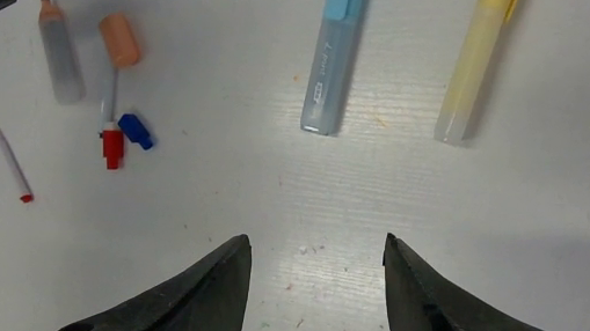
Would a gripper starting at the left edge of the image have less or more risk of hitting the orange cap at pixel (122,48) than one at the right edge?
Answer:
More
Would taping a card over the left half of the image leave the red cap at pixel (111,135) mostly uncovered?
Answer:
No
